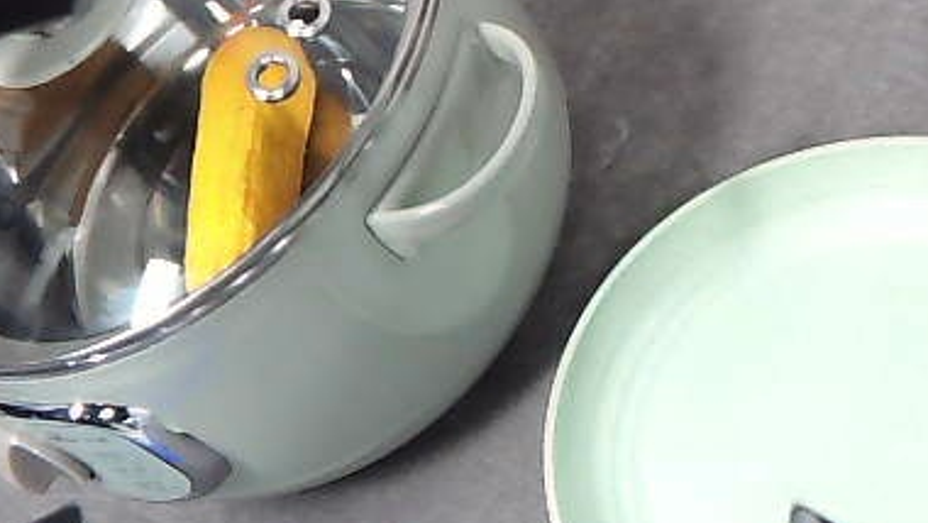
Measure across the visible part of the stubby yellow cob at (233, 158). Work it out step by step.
Real size ≈ 4.0 cm
Endpoints: (193, 154), (300, 166)
Size in the image = √((300 - 193)² + (166 - 154)²) = 108 px
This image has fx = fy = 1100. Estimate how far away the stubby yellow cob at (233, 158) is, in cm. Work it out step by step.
Distance from the camera = focal length · real size / size in the image = 1100 · 4.0 / 108 = 40.7 cm
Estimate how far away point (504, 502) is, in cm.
39.7
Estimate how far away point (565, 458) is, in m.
0.370
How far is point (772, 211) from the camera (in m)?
0.381
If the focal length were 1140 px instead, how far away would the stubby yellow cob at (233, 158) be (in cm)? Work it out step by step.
Distance from the camera = focal length · real size / size in the image = 1140 · 4.0 / 108 = 42.2 cm
